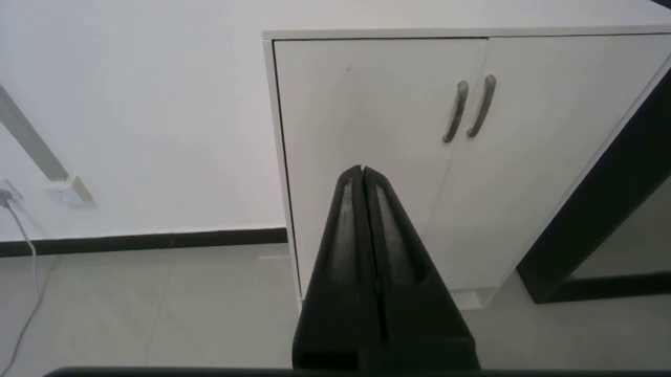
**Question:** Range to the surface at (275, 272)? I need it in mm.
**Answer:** Around 938 millimetres

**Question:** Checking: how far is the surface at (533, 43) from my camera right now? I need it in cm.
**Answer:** Around 36.7 centimetres

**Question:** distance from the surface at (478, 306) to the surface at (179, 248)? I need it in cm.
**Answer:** Around 82.5 centimetres

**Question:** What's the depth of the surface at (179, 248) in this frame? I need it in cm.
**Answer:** Around 97.9 centimetres

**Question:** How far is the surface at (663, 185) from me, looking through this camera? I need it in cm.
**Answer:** Around 58.2 centimetres

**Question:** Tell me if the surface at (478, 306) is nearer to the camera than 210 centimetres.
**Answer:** Yep

